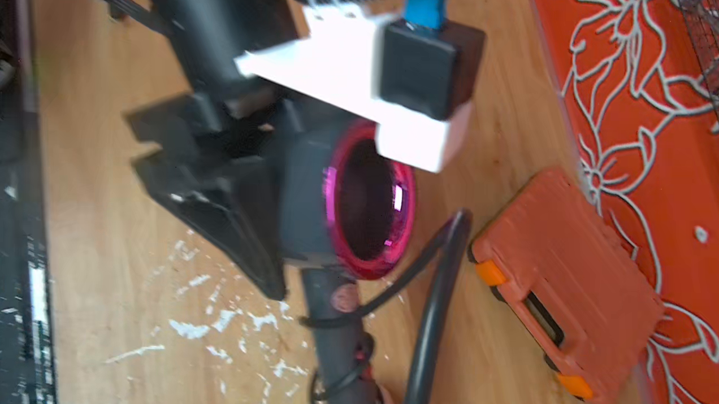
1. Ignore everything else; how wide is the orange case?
10.6 inches
